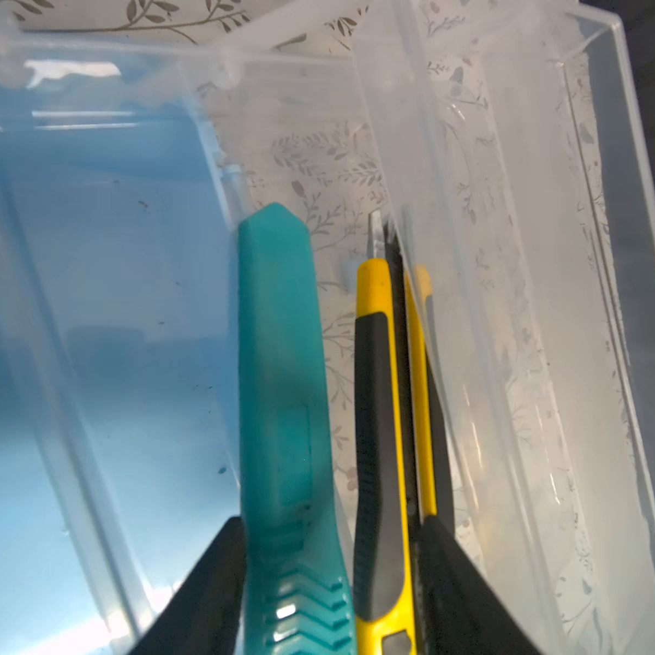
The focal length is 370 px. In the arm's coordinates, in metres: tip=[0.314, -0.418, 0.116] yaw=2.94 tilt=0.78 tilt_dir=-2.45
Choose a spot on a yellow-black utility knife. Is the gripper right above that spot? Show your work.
Yellow-black utility knife: pixel (377, 397)
Going straight down, the gripper lands at: (305, 524)
Gap right in the image ≈ 0.026 m
Gap up in the image ≈ 0.032 m
Image right, in the arm's axes = (cos(yaw), sin(yaw)) = (cos(2.94), sin(2.94)) = (-0.980, 0.200)
Image up, in the arm's axes = (-sin(yaw), cos(yaw)) = (-0.200, -0.980)
Move = gap right × image right + gap up × image up = 0.026 × (-0.980, 0.200) + 0.032 × (-0.200, -0.980) = (-0.032, -0.026) m
Goal = tip + move = (0.314, -0.418) + (-0.032, -0.026) = (0.282, -0.444) m
Length of the move = √((-0.032)² + (-0.026)²) = 0.041 m
Lined up (within 0.02 m)? 0.041 ≥ 0.02, so no
